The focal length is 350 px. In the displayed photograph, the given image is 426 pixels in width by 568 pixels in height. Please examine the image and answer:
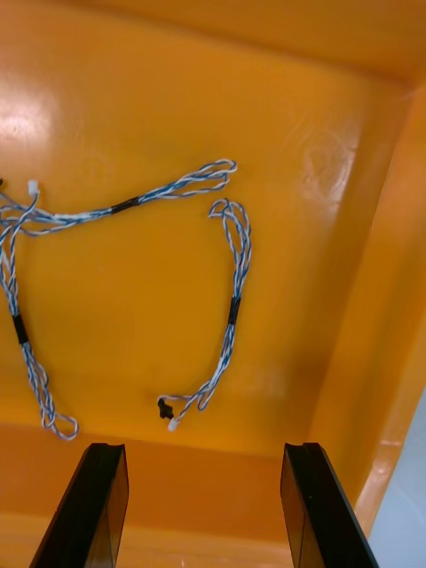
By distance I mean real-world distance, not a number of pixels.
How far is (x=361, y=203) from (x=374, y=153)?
3.0 cm

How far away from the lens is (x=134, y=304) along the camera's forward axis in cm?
23.0

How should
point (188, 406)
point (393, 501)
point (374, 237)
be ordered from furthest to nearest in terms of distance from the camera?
point (393, 501) → point (188, 406) → point (374, 237)

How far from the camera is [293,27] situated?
0.591 ft

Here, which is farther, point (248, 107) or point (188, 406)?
point (188, 406)

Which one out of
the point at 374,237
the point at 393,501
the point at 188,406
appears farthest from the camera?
the point at 393,501

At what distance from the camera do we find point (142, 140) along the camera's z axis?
0.204 m

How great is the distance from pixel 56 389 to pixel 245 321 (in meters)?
0.139

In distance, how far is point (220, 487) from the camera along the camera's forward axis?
0.768 feet

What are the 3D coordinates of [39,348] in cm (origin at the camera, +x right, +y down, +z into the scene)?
(-11.1, 4.3, 23.4)

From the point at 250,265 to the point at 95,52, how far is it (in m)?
0.151

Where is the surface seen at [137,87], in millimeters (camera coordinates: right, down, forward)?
(-39, -111, 197)

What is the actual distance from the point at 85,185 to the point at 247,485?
0.736 ft

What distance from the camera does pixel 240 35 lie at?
0.189 meters

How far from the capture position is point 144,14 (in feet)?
0.608

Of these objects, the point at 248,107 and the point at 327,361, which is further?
the point at 327,361

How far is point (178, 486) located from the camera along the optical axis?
22.9 cm

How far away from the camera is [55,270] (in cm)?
22.1

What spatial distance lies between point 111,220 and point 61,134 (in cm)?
5.6

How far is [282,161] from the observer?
0.211m

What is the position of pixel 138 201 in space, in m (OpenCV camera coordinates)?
(-0.040, -0.049, 0.210)

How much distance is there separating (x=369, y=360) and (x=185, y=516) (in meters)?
0.146
